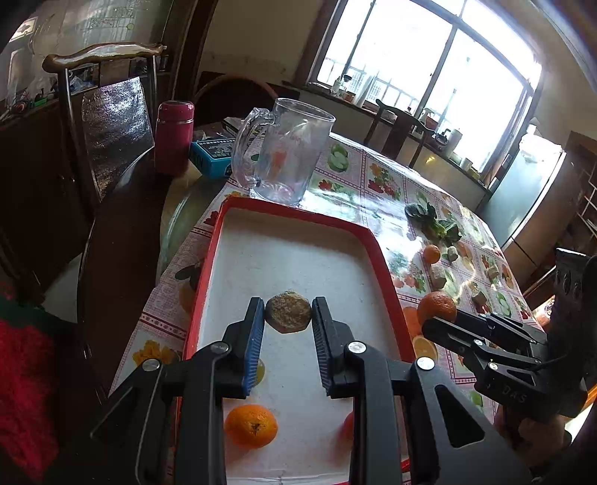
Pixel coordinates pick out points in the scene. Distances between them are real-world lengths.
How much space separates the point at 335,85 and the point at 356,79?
0.20m

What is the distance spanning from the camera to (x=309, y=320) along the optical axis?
0.369ft

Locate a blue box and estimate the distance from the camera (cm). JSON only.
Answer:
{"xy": [213, 155], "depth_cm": 32.6}

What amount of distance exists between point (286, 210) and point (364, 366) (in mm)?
241

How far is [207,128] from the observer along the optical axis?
0.52m

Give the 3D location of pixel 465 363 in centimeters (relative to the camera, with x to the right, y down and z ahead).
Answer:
(12.3, 8.1, 10.5)

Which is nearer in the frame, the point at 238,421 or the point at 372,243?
the point at 238,421

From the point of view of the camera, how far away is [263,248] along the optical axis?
0.26m

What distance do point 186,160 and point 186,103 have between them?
0.336ft

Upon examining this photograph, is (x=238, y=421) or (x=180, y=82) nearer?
(x=238, y=421)

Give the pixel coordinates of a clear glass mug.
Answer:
(286, 151)

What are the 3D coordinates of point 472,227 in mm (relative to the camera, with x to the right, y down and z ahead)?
(571, -54, 532)

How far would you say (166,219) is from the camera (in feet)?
0.96

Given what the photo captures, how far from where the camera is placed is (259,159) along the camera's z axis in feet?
0.94

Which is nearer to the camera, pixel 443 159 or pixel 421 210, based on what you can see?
pixel 421 210

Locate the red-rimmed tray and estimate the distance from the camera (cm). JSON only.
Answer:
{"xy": [297, 213], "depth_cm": 29.3}

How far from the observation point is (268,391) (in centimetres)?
15.7

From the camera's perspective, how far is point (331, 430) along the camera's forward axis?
142 mm

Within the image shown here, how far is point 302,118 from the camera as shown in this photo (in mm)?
236

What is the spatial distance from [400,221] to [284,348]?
364 mm

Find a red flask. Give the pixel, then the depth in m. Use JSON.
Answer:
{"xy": [174, 136], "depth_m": 0.317}
